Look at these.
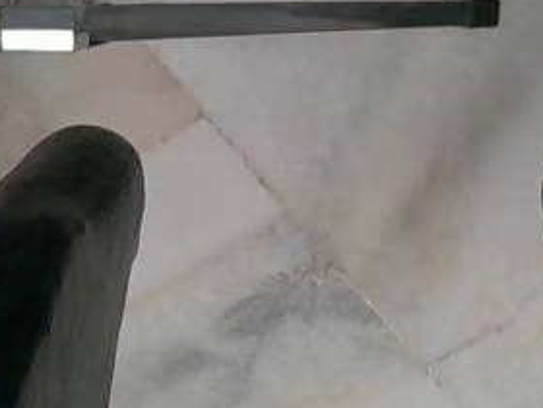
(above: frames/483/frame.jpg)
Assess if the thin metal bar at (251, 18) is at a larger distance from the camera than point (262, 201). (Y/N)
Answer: N.
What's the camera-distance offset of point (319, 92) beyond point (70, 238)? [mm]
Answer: Something like 560 mm.
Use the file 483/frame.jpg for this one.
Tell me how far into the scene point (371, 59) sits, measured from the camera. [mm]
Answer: Point (371, 59) sits about 616 mm away.
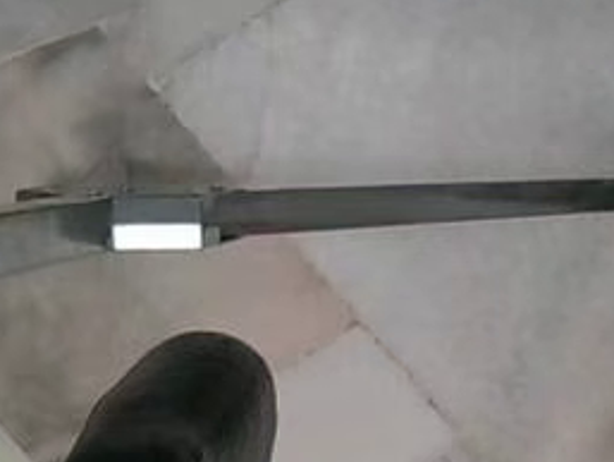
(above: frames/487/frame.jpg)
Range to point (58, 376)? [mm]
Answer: Maybe 775 mm.
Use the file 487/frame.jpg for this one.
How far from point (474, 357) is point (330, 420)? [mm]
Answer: Close to 119 mm.
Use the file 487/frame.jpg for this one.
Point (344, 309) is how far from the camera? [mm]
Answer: Point (344, 309) sits about 673 mm away.
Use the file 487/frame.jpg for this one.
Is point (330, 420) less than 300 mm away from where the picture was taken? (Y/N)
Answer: N.
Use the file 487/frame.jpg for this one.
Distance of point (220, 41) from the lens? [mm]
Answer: That's 687 mm.
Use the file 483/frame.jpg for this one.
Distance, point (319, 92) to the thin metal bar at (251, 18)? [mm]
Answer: ~192 mm
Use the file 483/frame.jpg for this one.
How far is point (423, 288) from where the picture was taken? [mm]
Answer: The camera is 660 mm from point (423, 288).
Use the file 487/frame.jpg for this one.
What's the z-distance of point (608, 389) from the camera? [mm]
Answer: It's 608 mm away.
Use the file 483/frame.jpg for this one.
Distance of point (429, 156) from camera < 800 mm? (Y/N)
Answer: Y.
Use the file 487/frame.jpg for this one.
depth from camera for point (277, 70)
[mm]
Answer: I'd estimate 673 mm.
